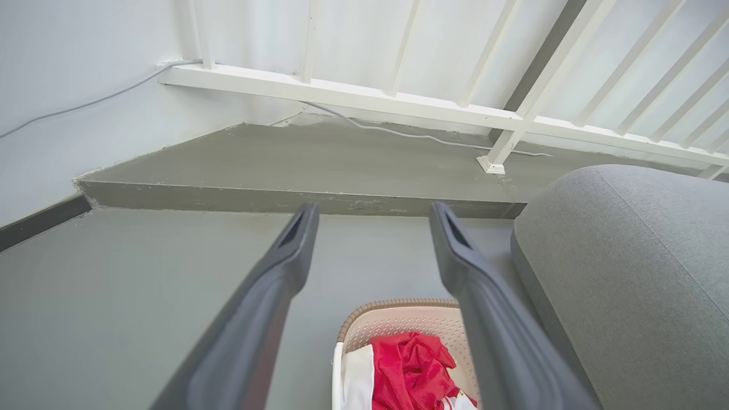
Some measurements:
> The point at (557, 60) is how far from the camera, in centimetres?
approx. 64.4 centimetres
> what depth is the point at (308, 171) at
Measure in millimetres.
approx. 673 millimetres
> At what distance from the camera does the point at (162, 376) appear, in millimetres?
approx. 400 millimetres
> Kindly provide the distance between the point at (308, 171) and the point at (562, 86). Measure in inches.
approx. 34.1 inches
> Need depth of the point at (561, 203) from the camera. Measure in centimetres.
approx. 52.8 centimetres
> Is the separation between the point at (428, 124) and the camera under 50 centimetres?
no
